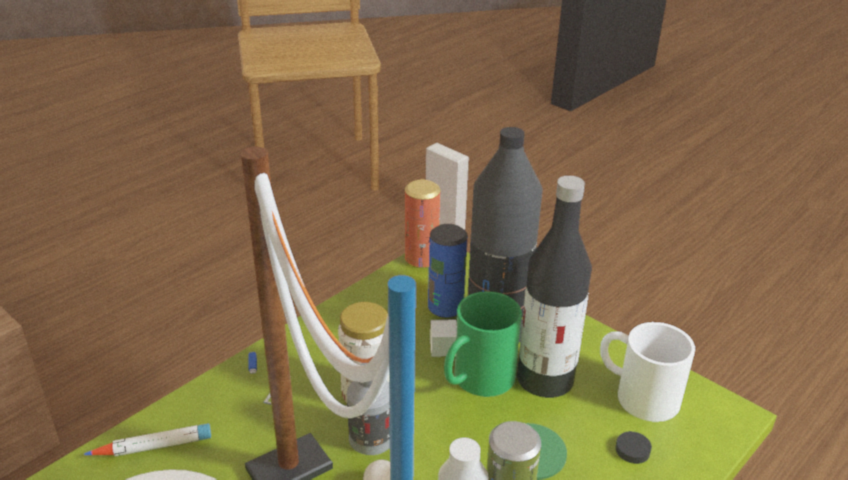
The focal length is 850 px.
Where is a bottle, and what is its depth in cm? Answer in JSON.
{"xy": [555, 300], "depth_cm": 100.6}
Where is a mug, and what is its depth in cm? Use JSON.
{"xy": [484, 349], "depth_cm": 105.1}
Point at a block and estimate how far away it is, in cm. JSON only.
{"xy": [442, 336], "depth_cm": 114.0}
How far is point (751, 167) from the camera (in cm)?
313.2
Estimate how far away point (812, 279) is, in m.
2.56
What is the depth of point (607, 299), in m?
2.47
